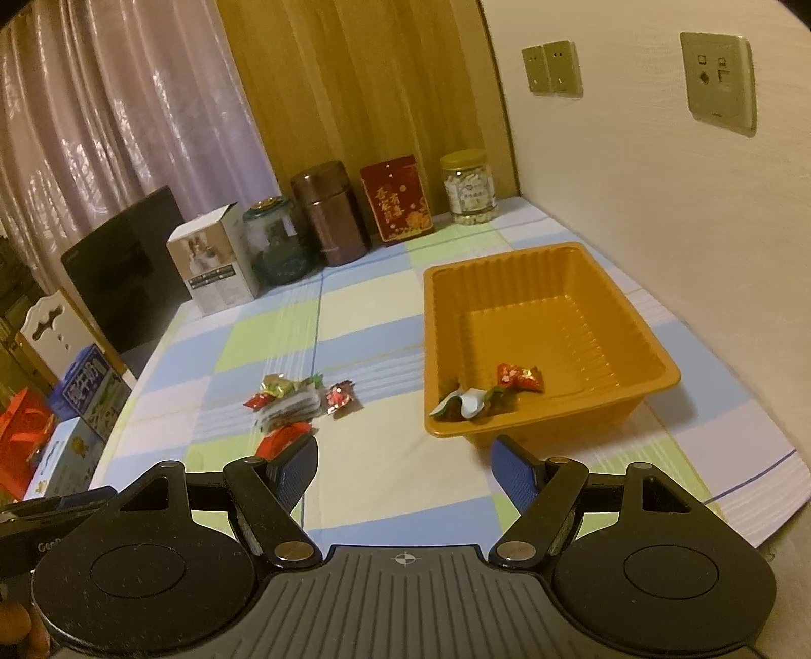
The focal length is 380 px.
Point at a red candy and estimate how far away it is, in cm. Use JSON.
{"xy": [513, 376], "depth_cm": 35.9}
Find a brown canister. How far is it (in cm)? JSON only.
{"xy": [322, 188], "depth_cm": 63.7}
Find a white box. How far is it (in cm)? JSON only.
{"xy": [207, 248], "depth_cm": 63.0}
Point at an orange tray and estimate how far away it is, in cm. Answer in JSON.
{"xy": [545, 307], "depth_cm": 45.8}
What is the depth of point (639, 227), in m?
0.41
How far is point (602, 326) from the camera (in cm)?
37.4
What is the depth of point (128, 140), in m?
1.15
